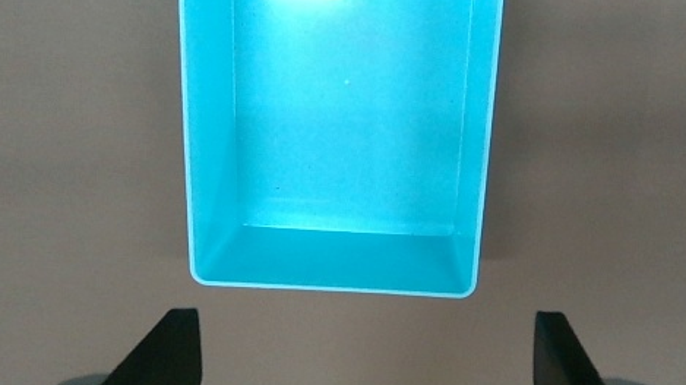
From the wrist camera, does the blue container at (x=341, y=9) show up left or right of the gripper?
left
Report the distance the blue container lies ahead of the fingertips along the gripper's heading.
about 14.6 inches
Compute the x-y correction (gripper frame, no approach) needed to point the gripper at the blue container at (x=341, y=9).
1.8 inches to the left and 5.5 inches up
